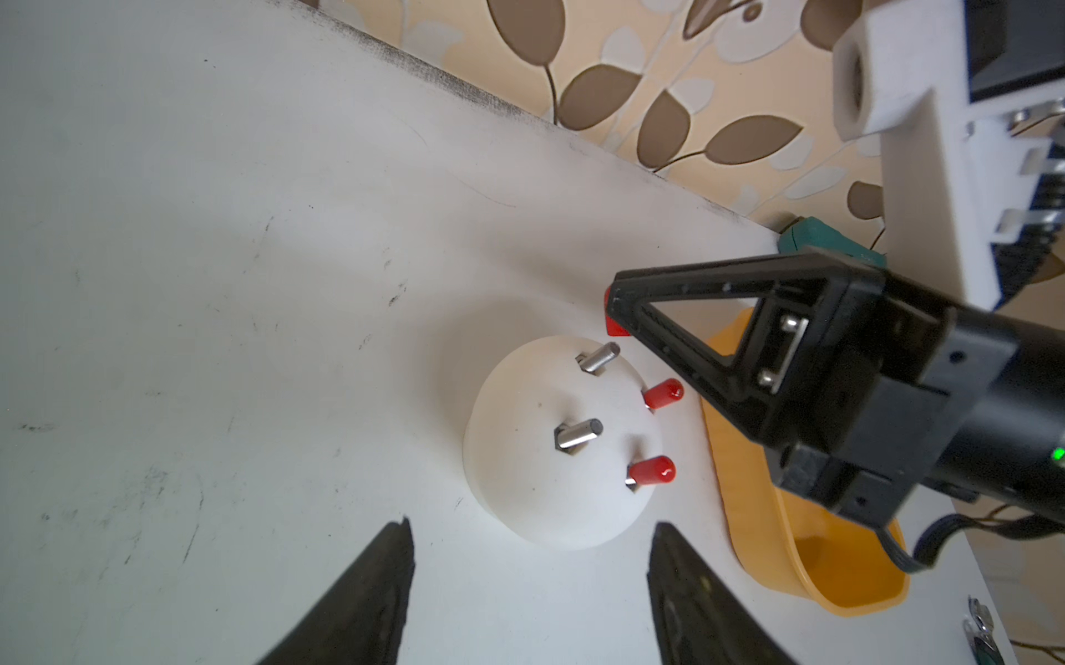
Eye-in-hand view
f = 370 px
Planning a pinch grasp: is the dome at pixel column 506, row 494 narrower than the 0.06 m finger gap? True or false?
false

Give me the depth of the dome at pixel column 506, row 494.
18 cm

